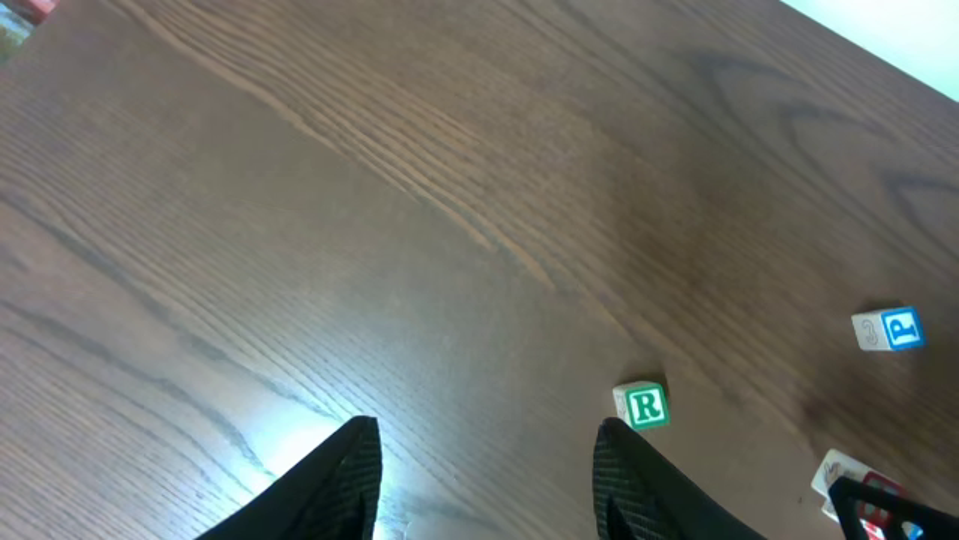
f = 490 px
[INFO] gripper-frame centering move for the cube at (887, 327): right by 31.8 centimetres / down by 13.4 centimetres
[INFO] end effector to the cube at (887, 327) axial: 25.0 centimetres
